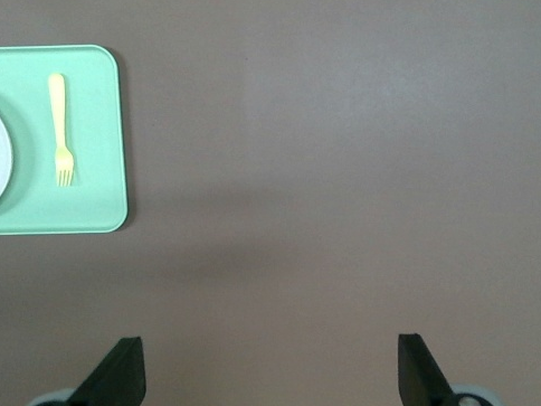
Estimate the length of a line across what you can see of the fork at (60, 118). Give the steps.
Real span ≈ 16.1 cm
Endpoints: (56, 73), (66, 186)
Span in the image = √((66 - 56)² + (186 - 73)²) = 113 px
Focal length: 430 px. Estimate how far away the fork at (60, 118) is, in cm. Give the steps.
Distance = focal length × real span / span in the image = 430 × 16.1 / 113 = 61.3 cm
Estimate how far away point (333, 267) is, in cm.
64.0
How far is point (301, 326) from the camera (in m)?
0.651
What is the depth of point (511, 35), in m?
0.600
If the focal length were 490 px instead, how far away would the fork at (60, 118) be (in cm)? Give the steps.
Distance = focal length × real span / span in the image = 490 × 16.1 / 113 = 69.8 cm
